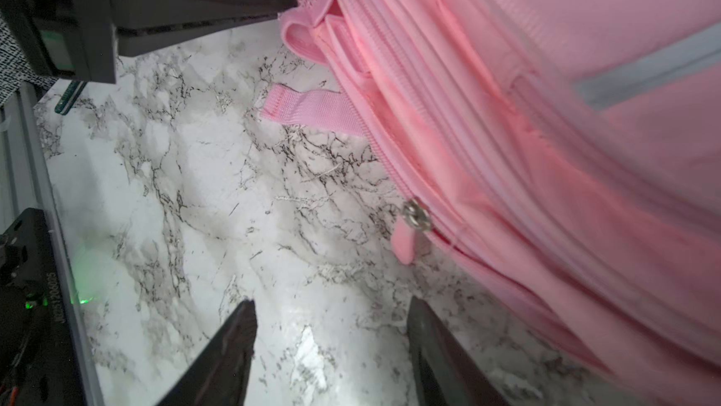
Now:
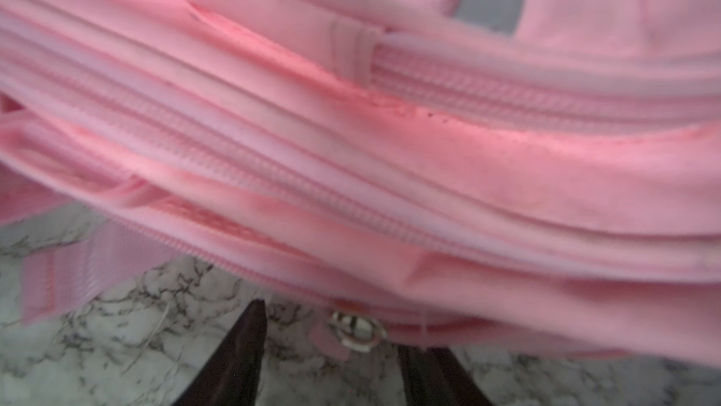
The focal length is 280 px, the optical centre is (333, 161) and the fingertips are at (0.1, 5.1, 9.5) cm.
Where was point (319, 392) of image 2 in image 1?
[396, 269]
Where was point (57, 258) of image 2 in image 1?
[286, 93]
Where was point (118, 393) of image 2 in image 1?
[295, 189]
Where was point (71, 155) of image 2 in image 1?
[349, 47]
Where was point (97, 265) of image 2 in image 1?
[302, 109]
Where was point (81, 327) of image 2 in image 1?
[292, 145]
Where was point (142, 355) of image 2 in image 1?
[313, 180]
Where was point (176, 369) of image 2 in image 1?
[326, 199]
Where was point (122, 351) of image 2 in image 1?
[305, 171]
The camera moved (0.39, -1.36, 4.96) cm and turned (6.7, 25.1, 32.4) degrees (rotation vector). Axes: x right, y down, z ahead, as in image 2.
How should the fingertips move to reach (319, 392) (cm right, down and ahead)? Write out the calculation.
In image 1: (396, 269)
Lens distortion: small
With the camera's turn undone = (396, 269) rotated by (-6.7, -25.1, -32.4) degrees = (336, 283)
Shift in y = 283 - 392 = -109 px
Pixels from centre = 283 - 161 = 122 px
Depth = (focal length · move down - pixels from centre · move ahead) / shift = (280 · (-1.36) - 122 · 4.96) / (-109) = (-380.8 - 605.12) / (-109) = -985.92 / (-109) = 9.0 cm
Right of the camera ≈ -0.4 cm
Down from the camera ≈ 7.0 cm
Offset = (right, down, depth) - fingertips = (-0.4, 7.0, 9.0) - (0.1, 5.1, 9.5) = (-0.5, 1.9, -0.5) cm
Between the fingers? maybe
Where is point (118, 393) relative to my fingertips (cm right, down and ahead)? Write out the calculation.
In image 1: (295, 189)
Lens distortion: small, but non-square pixels can throw off triangulation
Depth ≈ 10.5 cm
Right of the camera ≈ -8.1 cm
Down from the camera ≈ 8.2 cm
Offset = (right, down, depth) - fingertips = (-8.1, 8.2, 10.5) - (0.1, 5.1, 9.5) = (-8.2, 3.1, 1.0) cm
Between the fingers? no
